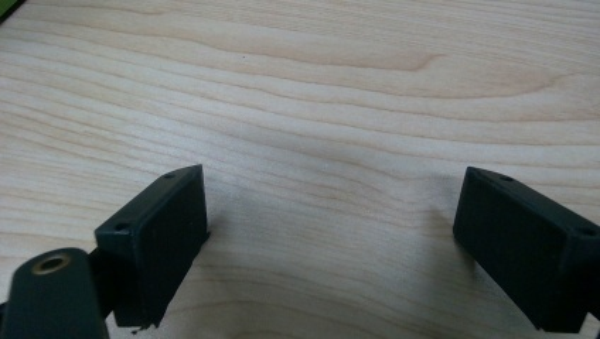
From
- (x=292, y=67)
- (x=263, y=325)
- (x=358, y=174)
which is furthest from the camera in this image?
(x=292, y=67)

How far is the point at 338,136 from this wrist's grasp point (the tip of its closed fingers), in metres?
0.021

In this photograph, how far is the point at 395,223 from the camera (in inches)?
3.99

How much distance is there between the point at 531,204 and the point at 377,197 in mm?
46

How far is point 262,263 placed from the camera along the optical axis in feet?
0.315

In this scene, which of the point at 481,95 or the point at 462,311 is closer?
the point at 462,311

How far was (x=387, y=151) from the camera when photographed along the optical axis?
11.4 cm

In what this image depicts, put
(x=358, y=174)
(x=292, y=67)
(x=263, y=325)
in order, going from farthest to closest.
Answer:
(x=292, y=67), (x=358, y=174), (x=263, y=325)

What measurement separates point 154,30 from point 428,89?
129mm

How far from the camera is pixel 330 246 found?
3.87 inches

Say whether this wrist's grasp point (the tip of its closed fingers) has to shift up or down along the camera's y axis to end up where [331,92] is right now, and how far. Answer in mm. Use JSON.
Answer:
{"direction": "up", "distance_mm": 38}

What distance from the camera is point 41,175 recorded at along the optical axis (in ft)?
0.364

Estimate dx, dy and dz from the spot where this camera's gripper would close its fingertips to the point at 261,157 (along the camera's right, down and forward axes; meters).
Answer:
(-0.023, -0.011, 0.001)

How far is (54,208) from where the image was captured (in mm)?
105

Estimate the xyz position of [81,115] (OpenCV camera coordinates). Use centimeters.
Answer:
(-8.8, -2.2, 12.3)

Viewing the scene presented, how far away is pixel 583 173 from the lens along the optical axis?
0.360ft

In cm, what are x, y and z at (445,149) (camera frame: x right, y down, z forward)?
(5.4, -0.8, 11.5)

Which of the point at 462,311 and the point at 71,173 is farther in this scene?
the point at 71,173

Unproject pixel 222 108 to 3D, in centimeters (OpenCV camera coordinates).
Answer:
(-3.1, -2.5, 12.4)

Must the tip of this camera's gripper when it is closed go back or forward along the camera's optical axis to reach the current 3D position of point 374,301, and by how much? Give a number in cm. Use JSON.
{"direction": "back", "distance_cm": 2.2}

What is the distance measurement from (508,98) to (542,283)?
9.0 cm

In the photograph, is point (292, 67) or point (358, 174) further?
point (292, 67)

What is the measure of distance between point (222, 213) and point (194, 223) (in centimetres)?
2.2

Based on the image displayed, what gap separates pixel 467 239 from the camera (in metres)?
0.089

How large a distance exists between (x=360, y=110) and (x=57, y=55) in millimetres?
139

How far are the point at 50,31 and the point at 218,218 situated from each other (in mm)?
132

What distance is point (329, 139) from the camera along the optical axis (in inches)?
4.60
